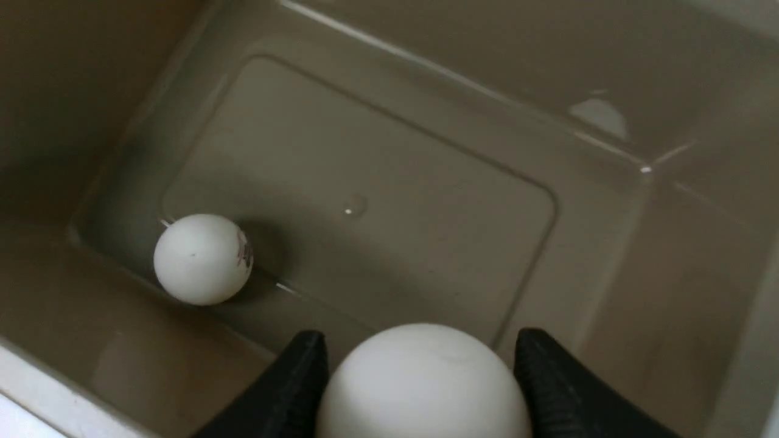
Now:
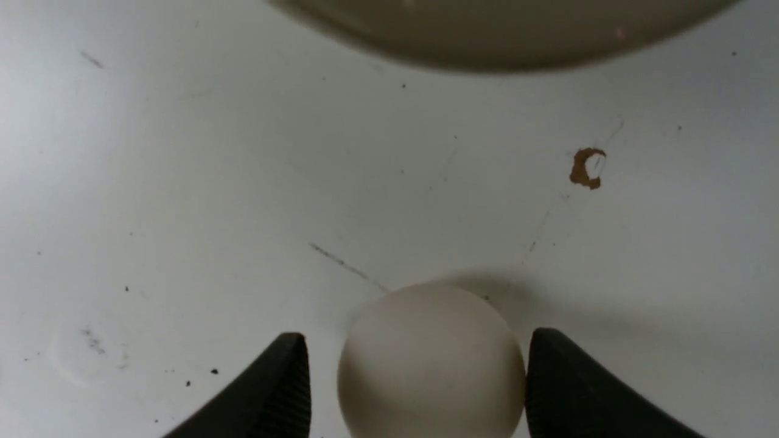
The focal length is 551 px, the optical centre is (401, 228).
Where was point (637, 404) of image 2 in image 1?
on the gripper
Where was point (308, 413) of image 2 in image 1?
on the gripper
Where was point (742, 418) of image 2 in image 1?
out of view
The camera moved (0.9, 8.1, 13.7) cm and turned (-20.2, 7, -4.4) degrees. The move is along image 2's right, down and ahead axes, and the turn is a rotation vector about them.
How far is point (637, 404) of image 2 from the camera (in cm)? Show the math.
Same point in image 1: it moves with the camera, so can't triangulate
Depth ≈ 8.4 cm
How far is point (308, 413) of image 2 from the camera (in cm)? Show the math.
Same point in image 1: it moves with the camera, so can't triangulate
Depth ≈ 11.2 cm
